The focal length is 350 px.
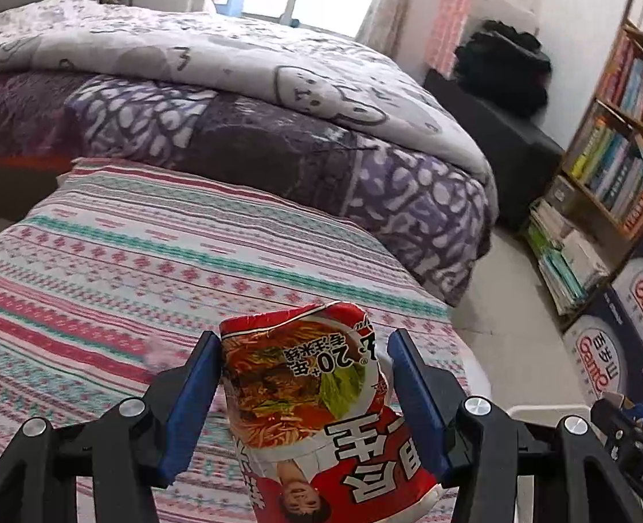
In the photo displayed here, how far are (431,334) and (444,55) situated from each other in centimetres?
201.8

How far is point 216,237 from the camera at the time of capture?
16.22 inches

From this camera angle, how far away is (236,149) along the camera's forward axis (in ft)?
1.672

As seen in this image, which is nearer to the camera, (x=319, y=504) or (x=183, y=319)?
(x=319, y=504)

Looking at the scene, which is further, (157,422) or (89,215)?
(89,215)

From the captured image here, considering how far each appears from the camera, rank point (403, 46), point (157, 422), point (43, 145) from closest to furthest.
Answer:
1. point (157, 422)
2. point (43, 145)
3. point (403, 46)

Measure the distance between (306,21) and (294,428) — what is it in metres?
2.680

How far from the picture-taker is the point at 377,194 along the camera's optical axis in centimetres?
55.0

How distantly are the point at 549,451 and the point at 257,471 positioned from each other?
8.8 centimetres

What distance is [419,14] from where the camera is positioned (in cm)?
189.8

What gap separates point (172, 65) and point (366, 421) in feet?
2.133

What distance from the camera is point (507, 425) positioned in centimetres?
6.9

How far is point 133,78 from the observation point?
537 millimetres

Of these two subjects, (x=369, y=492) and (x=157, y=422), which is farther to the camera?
(x=369, y=492)

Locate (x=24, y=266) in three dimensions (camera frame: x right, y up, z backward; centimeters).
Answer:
(-33.3, -0.8, -29.3)

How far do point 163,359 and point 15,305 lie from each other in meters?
0.183

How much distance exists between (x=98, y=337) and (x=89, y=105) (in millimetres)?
434

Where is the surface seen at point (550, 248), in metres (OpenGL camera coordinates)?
(0.793, 0.041, -1.036)

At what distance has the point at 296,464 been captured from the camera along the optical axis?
97 mm

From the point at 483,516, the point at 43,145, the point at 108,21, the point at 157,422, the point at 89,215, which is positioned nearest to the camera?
the point at 483,516

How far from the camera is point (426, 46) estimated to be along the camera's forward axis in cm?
204.6

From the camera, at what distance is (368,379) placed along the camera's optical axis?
10.9 cm

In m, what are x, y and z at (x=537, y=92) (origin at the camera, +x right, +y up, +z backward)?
(1.133, 0.860, -1.428)
